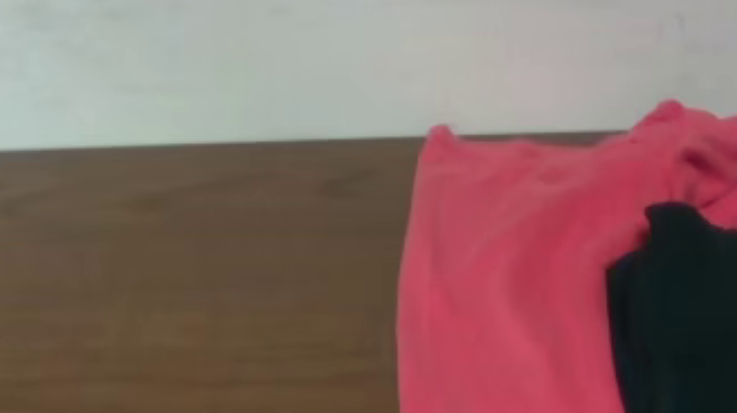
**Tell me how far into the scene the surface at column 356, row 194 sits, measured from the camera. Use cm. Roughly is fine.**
roughly 54 cm

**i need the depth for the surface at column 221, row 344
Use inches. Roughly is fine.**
roughly 15 in

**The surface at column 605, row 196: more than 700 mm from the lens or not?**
no

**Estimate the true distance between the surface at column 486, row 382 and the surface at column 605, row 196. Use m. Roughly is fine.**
roughly 0.18 m

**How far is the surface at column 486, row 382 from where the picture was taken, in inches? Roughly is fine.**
roughly 14 in

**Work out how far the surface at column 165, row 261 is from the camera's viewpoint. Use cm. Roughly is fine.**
roughly 45 cm

